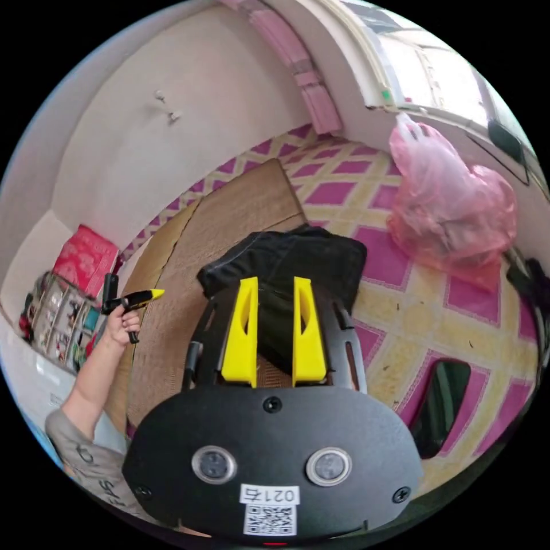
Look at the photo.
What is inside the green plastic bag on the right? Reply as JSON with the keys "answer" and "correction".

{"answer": null, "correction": "The plastic bag on the right is pink, not green, and its contents can't be made out clearly."}

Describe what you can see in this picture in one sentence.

A black gripper with yellow jaws is over a folded black cloth on a brown mat, with a pink plastic bag on the patterned surface to the right and a person's hand holding a black and yellow device on the left.

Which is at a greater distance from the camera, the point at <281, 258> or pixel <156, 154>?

Pixel <156, 154>

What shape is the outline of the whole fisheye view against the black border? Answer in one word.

Circular

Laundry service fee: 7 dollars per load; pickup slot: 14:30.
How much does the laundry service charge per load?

7 dollars

